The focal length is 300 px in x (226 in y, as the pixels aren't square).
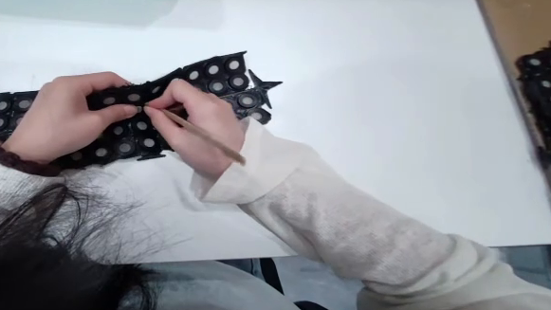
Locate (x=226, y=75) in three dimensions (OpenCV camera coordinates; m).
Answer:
(-0.048, -0.105, 0.292)

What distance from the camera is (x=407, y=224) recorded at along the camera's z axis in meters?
0.274

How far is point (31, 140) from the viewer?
16.4 cm

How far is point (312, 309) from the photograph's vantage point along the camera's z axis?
53.6 centimetres

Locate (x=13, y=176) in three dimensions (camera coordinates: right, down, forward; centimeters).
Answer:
(-17.0, 2.2, 15.6)

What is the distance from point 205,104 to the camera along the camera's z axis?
215 millimetres

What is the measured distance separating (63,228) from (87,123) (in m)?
0.123

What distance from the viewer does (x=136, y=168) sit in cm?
25.3

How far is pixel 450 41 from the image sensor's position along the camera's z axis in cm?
40.7

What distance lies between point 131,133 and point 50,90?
0.286 ft

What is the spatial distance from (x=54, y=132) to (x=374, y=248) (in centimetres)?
25.6

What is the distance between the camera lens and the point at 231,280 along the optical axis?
39.8 centimetres

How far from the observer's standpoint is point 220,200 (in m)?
0.248

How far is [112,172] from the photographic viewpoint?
0.243 metres

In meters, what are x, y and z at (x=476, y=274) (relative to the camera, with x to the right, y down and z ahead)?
(0.122, 0.103, 0.264)
